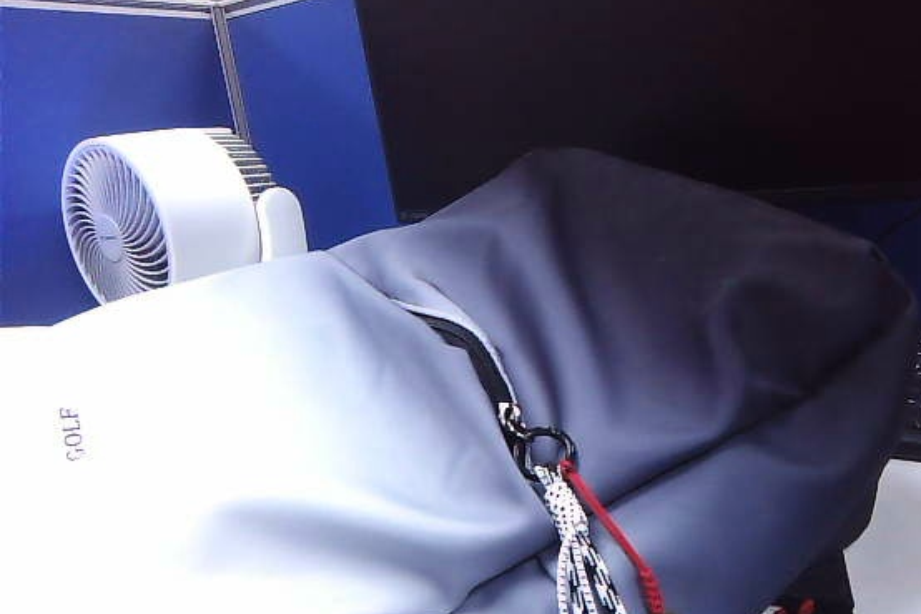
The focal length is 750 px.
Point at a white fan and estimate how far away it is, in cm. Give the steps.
Pixel: (163, 205)
Edges: (65, 229), (271, 176)
Apparent size = sqrt((271 - 65)^2 + (229 - 176)^2) = 213 px
Physical size ≈ 22.8 cm
Distance = focal length * physical size / apparent size = 750 * 22.8 / 213 = 80.3 cm
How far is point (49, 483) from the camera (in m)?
0.28
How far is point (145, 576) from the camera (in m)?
0.26
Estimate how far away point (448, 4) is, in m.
0.63
